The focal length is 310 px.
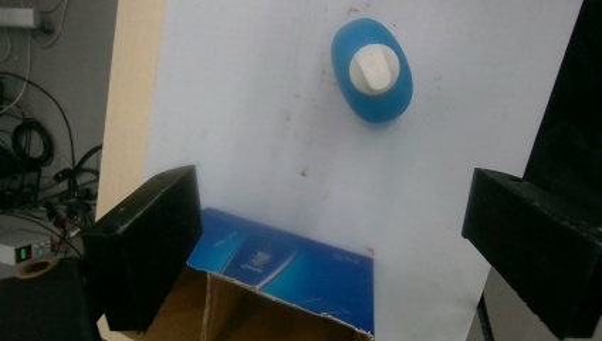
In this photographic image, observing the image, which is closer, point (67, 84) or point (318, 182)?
point (318, 182)

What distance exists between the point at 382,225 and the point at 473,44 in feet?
0.794

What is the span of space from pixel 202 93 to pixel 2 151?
5.336 feet

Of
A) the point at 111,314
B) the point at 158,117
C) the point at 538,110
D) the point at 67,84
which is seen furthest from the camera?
the point at 67,84

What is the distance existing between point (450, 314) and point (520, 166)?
206 millimetres

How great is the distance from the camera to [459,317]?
1.304 feet

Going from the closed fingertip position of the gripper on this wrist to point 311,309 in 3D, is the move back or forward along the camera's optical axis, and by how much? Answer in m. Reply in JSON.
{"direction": "forward", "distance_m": 0.150}

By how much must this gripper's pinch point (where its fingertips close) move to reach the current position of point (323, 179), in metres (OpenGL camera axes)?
(0.019, -0.004, -0.299)

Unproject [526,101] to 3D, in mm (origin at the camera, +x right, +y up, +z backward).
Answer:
(259, 80, -352)

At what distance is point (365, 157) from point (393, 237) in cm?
11.2

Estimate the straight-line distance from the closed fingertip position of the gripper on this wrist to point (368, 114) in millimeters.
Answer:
134

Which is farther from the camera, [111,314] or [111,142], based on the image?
[111,142]

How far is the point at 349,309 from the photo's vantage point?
278mm

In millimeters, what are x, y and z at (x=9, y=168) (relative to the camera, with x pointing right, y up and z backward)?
(-1402, 12, -1470)

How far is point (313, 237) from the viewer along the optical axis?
16.74 inches

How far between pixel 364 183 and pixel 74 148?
152.2 centimetres

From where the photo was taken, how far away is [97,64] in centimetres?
134.2

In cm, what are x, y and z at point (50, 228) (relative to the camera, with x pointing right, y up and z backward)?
(-120.0, -27.4, -146.2)

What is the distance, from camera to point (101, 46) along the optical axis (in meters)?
1.327

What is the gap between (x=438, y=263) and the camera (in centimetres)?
39.4

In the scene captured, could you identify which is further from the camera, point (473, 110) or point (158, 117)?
point (158, 117)

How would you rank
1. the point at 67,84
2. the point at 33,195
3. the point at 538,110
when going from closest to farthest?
the point at 538,110 < the point at 67,84 < the point at 33,195

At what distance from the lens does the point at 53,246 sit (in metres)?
1.469

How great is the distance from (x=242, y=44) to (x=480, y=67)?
0.299 meters

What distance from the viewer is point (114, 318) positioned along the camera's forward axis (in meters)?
0.069

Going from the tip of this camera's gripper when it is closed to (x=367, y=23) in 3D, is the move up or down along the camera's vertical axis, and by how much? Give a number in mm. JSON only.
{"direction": "up", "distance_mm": 119}

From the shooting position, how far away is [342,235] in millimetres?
416
